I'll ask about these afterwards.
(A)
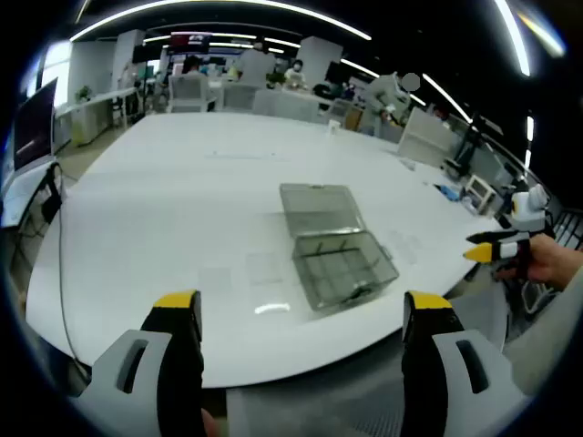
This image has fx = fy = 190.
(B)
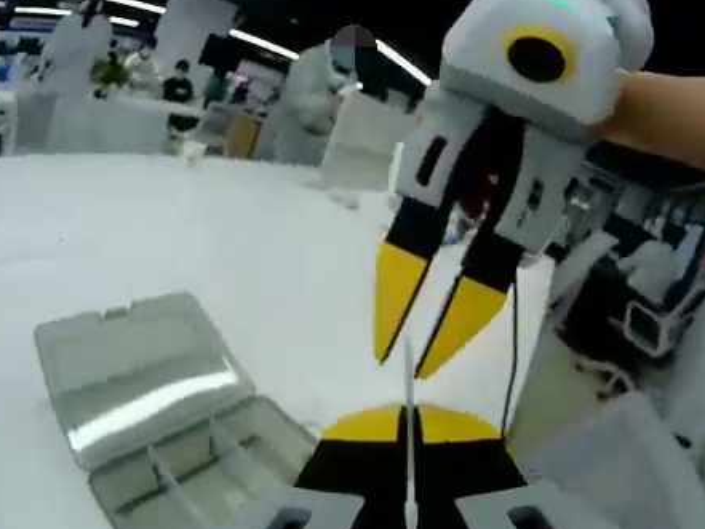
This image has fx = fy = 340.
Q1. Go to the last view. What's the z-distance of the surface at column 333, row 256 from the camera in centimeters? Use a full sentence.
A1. The range from the camera to the surface at column 333, row 256 is 68.6 cm.

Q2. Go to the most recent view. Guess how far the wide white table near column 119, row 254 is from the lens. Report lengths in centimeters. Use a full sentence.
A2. From where the picture was taken, the wide white table near column 119, row 254 is about 42.2 cm away.

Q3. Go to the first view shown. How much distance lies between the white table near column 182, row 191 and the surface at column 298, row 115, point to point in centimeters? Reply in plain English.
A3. Straight-line distance, the white table near column 182, row 191 to the surface at column 298, row 115: 103.2 cm.

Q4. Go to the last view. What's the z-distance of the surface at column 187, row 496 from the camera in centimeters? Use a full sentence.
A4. The surface at column 187, row 496 has a depth from the camera of 18.3 cm.

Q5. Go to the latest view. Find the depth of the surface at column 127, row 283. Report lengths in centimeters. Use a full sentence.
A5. The camera is separated from the surface at column 127, row 283 by 37.4 cm.

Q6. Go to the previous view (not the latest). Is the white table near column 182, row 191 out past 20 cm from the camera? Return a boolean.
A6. true

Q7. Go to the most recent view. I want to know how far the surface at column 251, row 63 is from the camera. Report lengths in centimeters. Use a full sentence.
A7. The surface at column 251, row 63 is at a depth of 399.6 cm.

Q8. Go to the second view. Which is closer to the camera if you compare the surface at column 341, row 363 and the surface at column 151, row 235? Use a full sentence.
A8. Of the two, the surface at column 341, row 363 and the surface at column 151, row 235, the one nearest the camera is the surface at column 341, row 363.

